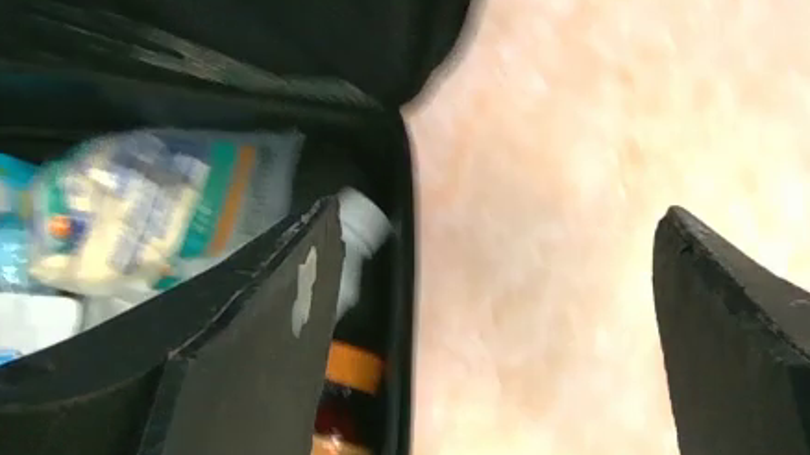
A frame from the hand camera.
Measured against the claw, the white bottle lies left.
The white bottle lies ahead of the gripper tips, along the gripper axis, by 127 millimetres.
